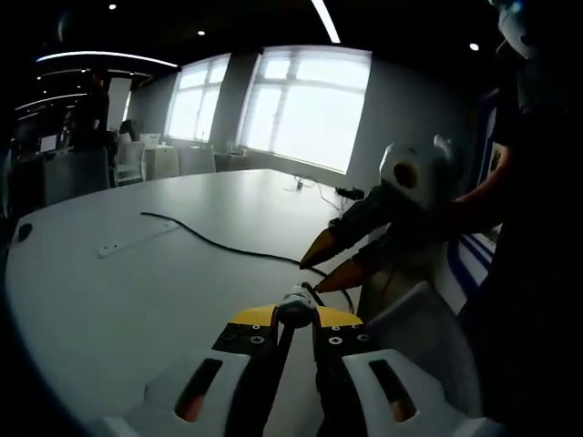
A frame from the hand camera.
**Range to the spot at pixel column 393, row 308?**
12.3 in

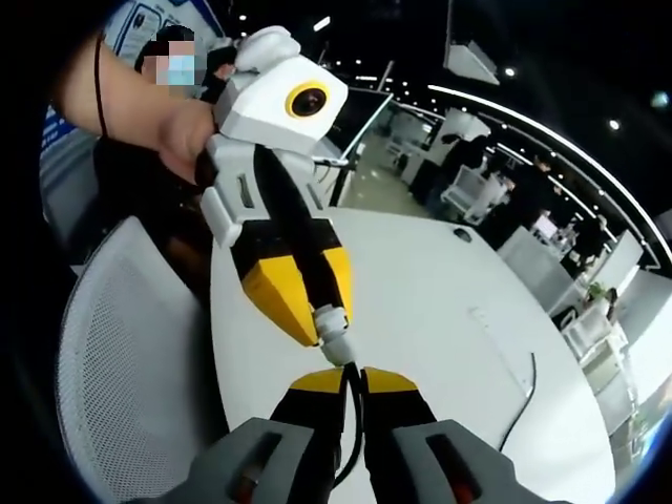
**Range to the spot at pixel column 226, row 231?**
3.8 in

